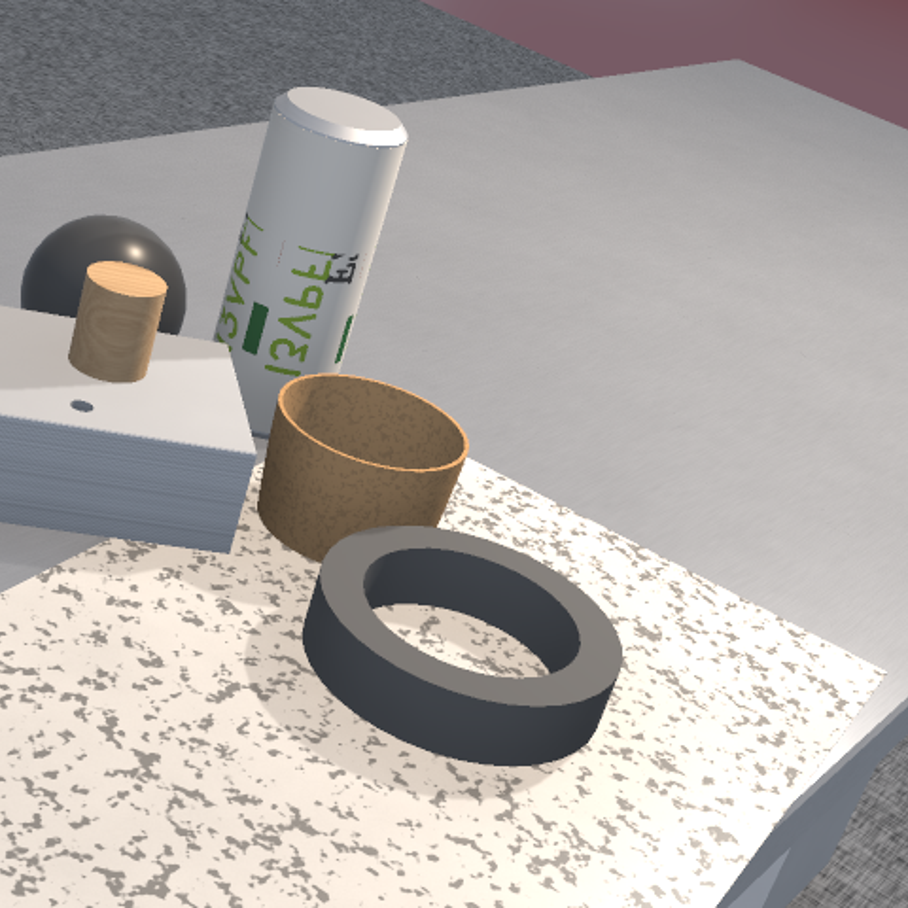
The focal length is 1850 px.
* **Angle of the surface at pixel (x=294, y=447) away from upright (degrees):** 2
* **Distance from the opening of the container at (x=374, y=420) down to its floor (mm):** 42
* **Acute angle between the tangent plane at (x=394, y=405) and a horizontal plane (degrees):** 88
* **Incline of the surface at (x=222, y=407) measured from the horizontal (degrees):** 0
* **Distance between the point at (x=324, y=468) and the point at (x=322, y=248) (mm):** 98
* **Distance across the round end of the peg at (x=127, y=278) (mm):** 29
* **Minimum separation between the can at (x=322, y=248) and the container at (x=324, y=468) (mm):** 23
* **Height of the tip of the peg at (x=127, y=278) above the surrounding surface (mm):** 34
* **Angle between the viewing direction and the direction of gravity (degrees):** 65
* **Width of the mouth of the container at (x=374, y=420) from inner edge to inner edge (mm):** 69
